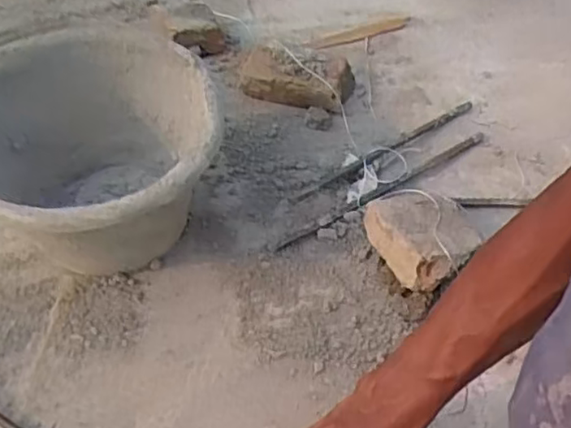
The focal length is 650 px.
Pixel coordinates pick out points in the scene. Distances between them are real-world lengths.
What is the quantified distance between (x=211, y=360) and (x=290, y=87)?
412 millimetres

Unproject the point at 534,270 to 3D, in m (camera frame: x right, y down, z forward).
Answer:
(0.161, 0.036, 0.401)

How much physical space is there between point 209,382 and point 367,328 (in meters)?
0.164

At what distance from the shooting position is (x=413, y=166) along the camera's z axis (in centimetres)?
81.4

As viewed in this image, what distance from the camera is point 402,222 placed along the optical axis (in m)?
0.674

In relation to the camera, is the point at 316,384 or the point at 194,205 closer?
the point at 316,384

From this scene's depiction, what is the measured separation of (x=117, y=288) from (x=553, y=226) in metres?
0.467

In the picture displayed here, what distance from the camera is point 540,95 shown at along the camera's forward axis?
35.56 inches

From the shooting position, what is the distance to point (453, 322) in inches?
17.26

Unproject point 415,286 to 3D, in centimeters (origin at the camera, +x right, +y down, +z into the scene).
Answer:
(13.2, 7.3, 64.3)

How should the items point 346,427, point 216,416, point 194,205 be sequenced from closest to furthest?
point 346,427
point 216,416
point 194,205

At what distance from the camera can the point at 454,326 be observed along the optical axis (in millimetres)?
437

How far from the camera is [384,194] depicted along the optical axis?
775 mm

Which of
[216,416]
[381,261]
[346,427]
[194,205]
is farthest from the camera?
[194,205]

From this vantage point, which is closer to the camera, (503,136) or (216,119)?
(216,119)

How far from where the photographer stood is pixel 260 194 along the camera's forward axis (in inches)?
31.21

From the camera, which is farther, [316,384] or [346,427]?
[316,384]

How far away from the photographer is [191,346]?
65.6cm

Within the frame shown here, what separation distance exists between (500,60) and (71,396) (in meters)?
0.743

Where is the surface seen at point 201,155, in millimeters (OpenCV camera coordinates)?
(-76, -54, 613)

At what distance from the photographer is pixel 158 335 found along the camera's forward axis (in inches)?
26.25

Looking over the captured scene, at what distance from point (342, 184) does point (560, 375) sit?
616mm

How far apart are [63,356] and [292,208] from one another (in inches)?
11.41
